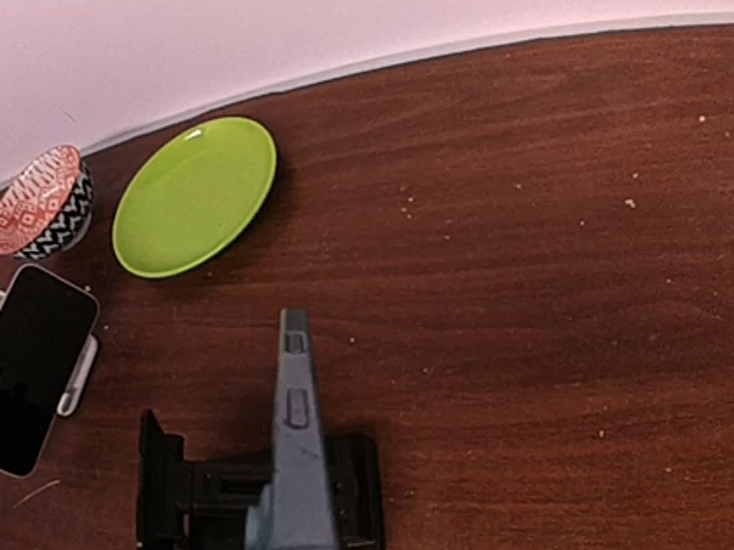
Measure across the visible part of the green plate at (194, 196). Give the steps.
Physical size: about 15.0 cm
Edges: (124, 266), (263, 127)
Apparent size = sqrt((263 - 124)^2 + (266 - 127)^2) = 197 px
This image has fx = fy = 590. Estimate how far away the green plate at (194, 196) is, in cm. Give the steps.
Distance = focal length * physical size / apparent size = 590 * 15.0 / 197 = 44.9 cm
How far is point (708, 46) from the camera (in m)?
0.301
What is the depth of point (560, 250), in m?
0.303
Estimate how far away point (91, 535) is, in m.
0.374
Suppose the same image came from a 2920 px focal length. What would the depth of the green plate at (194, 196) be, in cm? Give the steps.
Distance = focal length * physical size / apparent size = 2920 * 15.0 / 197 = 222.3 cm
